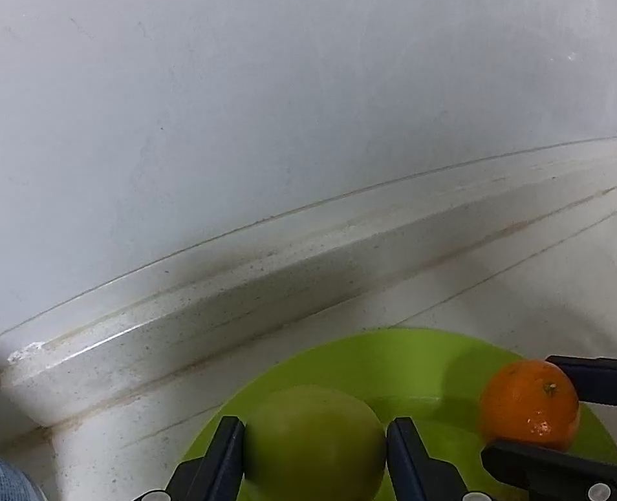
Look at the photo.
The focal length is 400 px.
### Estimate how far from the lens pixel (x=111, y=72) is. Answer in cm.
I'd say 11.5 centimeters.

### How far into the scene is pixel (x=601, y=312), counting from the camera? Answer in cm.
Close to 22.4 centimeters.

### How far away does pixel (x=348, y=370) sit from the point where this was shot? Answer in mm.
Estimated at 177 millimeters.

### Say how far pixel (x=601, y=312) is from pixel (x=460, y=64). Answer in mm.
About 191 millimeters, straight-line.

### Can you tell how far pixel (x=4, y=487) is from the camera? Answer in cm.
That's 10.2 centimeters.

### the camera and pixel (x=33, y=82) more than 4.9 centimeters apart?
Yes.

